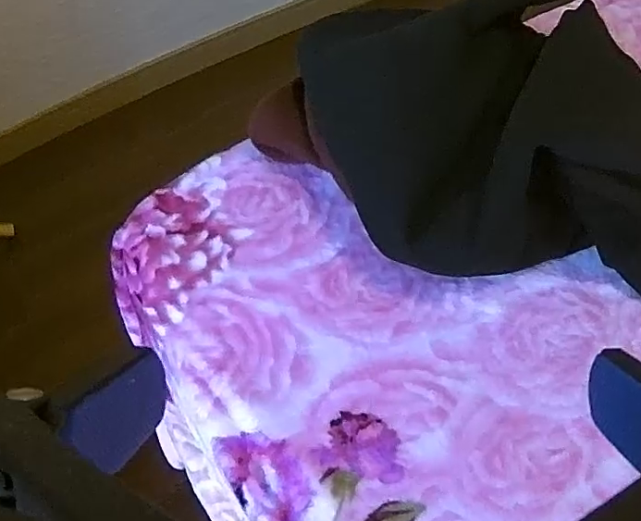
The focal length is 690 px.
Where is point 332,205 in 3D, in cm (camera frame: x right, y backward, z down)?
(1.0, -57.1, -4.5)

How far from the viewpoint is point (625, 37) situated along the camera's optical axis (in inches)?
26.63

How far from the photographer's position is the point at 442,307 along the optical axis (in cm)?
53.2

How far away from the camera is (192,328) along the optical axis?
1.760ft

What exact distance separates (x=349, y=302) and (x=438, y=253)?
0.081 meters

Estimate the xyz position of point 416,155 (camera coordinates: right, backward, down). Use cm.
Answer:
(6.9, -49.6, -7.6)

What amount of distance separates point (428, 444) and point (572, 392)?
0.377 ft

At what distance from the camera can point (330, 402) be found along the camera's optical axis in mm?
503

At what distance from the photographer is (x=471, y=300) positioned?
1.748 ft

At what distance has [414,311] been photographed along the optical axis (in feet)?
1.746

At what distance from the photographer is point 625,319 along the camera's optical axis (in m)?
0.518

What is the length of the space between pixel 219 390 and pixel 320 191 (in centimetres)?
18.4

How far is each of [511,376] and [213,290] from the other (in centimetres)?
24.0

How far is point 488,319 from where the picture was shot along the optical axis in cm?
52.4
